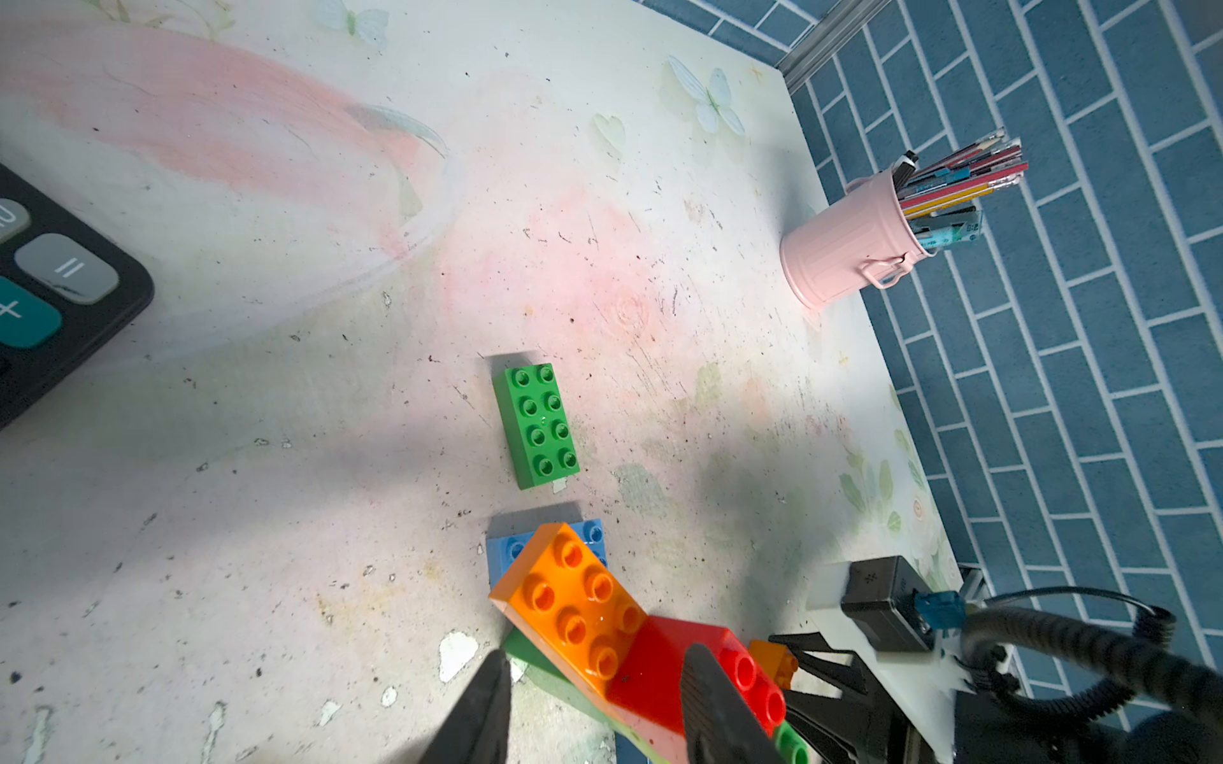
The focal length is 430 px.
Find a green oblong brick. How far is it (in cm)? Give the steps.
Pixel: (538, 423)
Endpoints: (520, 367), (551, 482)
Apparent size = sqrt((551 - 520)**2 + (482 - 367)**2) = 119 px
Physical size ~ 6.3 cm
Distance = focal length * physical size / apparent size = 430 * 6.3 / 119 = 22.8 cm
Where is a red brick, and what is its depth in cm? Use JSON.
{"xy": [669, 668], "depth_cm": 13.5}
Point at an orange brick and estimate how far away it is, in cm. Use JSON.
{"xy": [574, 595], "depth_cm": 14.4}
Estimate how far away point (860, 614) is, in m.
0.204
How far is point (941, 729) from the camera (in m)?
0.209
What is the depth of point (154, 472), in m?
0.167
